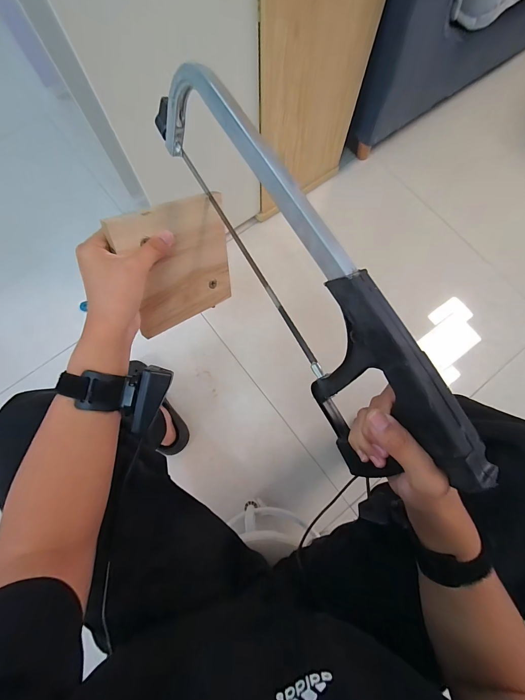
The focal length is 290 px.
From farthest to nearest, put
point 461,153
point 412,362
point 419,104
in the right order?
point 461,153 > point 419,104 > point 412,362

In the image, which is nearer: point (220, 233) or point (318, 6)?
point (220, 233)

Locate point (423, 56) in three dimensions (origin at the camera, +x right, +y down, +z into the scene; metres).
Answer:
(0.380, -0.694, 0.705)

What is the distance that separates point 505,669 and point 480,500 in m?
0.136

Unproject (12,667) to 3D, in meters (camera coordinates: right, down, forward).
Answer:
(-0.149, 0.189, 0.173)

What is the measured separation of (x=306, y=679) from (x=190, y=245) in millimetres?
413

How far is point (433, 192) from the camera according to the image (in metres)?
1.201

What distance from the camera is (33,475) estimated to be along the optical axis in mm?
257

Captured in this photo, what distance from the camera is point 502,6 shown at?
0.689 m

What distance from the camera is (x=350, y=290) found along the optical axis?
0.211 metres

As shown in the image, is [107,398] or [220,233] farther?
[220,233]

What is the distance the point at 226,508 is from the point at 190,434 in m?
0.201

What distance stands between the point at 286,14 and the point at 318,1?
78 mm

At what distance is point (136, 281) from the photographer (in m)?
0.296

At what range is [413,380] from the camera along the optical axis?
0.195 metres

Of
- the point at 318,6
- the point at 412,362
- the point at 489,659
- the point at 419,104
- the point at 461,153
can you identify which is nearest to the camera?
the point at 412,362

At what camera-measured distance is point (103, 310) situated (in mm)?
286

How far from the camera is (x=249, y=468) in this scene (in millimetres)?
758

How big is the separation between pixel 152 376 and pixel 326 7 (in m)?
0.718

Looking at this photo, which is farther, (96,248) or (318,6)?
(318,6)

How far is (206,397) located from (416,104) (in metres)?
1.045

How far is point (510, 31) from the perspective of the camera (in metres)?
0.849

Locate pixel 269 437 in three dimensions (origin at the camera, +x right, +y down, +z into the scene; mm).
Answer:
(17, 234, 783)
